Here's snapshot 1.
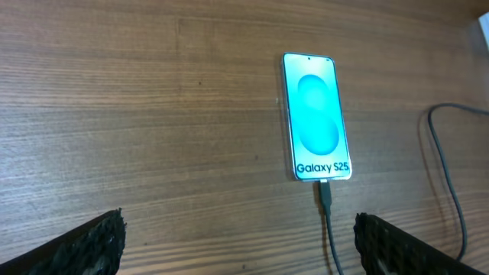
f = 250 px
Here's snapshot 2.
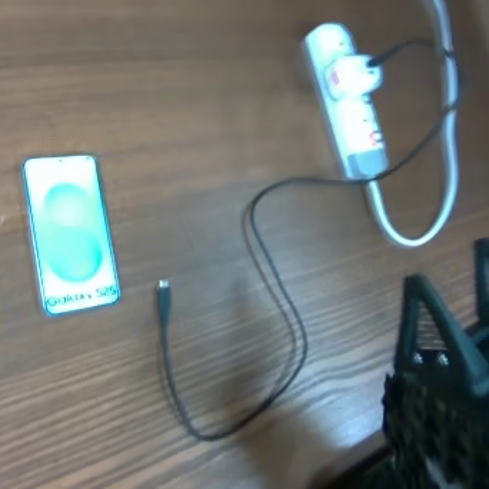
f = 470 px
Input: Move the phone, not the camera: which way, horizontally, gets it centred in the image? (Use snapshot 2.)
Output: right
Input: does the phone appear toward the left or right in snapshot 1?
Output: right
